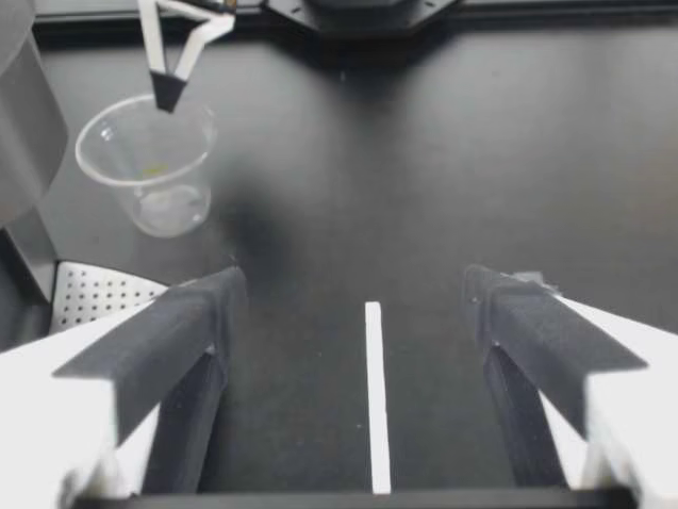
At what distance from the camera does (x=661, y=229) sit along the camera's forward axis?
0.464 meters

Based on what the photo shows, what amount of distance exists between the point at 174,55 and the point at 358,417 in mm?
393

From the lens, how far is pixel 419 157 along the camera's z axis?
52.0 centimetres

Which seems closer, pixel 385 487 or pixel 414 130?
pixel 385 487

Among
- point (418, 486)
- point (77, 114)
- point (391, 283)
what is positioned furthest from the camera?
point (77, 114)

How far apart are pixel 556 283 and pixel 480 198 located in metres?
0.087

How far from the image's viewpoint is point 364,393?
0.398 meters

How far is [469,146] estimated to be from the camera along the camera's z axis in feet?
1.721

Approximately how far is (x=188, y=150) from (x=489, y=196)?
8.79 inches

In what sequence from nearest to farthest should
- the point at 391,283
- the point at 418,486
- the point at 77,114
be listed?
1. the point at 418,486
2. the point at 391,283
3. the point at 77,114

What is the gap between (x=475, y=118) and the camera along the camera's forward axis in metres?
0.545

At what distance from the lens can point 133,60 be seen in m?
0.615

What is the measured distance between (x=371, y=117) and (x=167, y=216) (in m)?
0.186

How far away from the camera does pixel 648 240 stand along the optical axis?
18.07 inches

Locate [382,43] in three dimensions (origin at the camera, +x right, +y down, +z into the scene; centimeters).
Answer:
(4.0, -19.2, 61.5)

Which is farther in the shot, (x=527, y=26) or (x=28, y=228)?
(x=527, y=26)

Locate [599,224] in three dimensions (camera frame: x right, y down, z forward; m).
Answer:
(0.182, -0.021, 0.470)

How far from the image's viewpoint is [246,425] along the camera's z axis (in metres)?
0.389

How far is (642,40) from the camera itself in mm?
601

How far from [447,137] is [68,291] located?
29.7 centimetres

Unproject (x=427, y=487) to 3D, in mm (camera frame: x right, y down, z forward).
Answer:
(47, 124, 361)

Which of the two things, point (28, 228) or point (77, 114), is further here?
point (77, 114)

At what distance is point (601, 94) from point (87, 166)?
1.328ft
